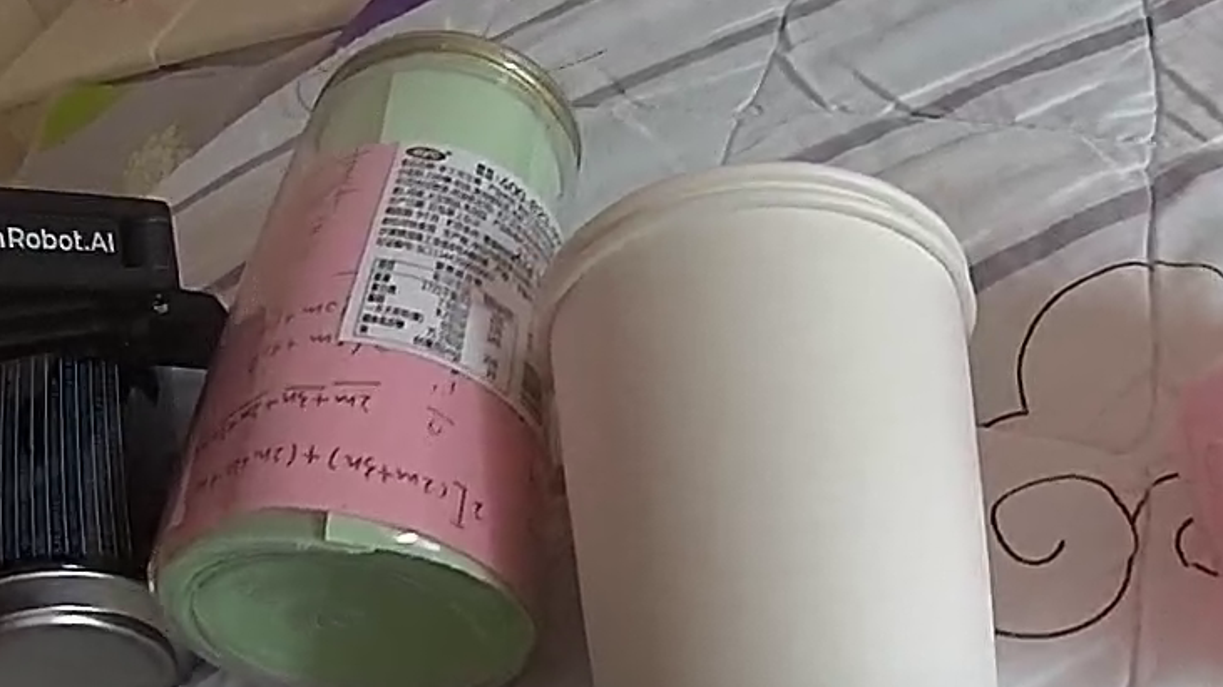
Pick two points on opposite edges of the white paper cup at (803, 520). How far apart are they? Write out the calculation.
Real size ≈ 5.8 cm
Edges: (572, 538), (983, 506)
Apparent size = √((983 - 572)² + (538 - 506)²) = 412 px
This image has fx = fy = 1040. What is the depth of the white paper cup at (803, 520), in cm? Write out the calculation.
Distance from the camera = focal length × real size / apparent size = 1040 × 5.8 / 412 = 14.6 cm
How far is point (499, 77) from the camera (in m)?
0.21
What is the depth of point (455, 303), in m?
0.17
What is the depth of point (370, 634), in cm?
16.7
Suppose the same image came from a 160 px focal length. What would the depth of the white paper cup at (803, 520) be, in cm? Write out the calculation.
Distance from the camera = focal length × real size / apparent size = 160 × 5.8 / 412 = 2.3 cm
